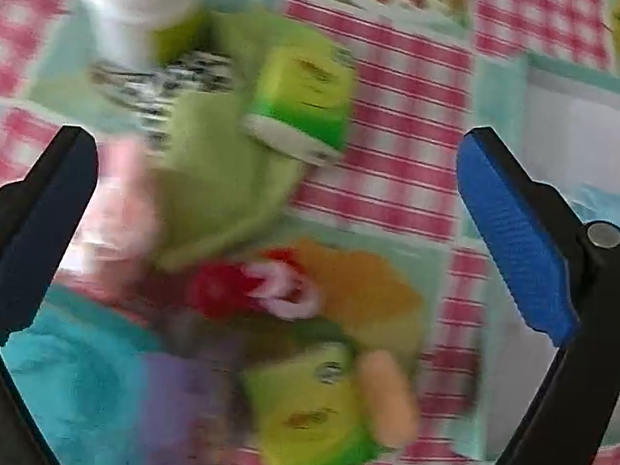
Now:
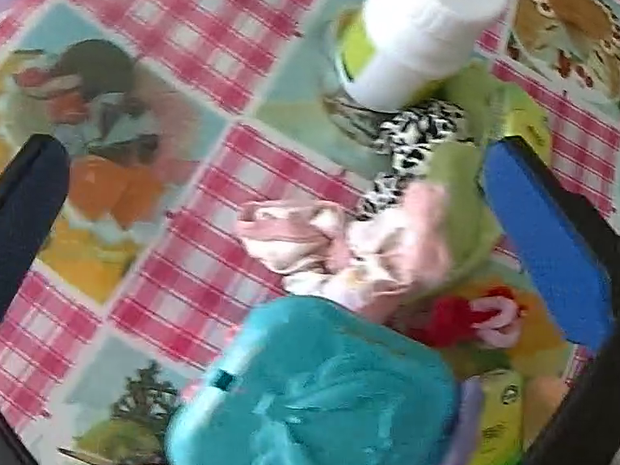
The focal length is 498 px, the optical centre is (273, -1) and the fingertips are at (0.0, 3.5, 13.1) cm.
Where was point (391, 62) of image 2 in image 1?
[110, 20]
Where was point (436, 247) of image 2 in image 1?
[135, 205]
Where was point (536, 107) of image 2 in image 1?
[336, 40]
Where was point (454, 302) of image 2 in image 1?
[225, 268]
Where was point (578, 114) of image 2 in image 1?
[406, 40]
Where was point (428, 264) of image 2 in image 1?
[127, 223]
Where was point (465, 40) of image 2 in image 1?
out of view
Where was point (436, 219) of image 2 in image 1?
[136, 174]
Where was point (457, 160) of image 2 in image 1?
[201, 110]
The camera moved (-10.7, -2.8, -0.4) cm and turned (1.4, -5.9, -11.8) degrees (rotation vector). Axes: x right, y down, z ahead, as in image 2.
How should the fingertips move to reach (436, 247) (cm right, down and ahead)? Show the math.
Same point in image 1: (135, 205)
Lens distortion: too large to triangulate
Depth ≈ 16.4 cm
Right of the camera ≈ 6.1 cm
Down from the camera ≈ 9.4 cm
Offset = (right, down, depth) − fingertips = (6.1, 9.4, 16.4) − (0.0, 3.5, 13.1) = (6.1, 5.9, 3.3) cm
Between the fingers? no
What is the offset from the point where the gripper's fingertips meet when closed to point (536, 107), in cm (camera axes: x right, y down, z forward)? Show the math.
Same point in image 1: (336, 40)
Lens distortion: too large to triangulate
Depth ≈ 25.5 cm
Right of the camera ≈ 15.2 cm
Down from the camera ≈ 6.2 cm
Offset = (right, down, depth) − fingertips = (15.2, 6.2, 25.5) − (0.0, 3.5, 13.1) = (15.2, 2.7, 12.4) cm
Between the fingers? no
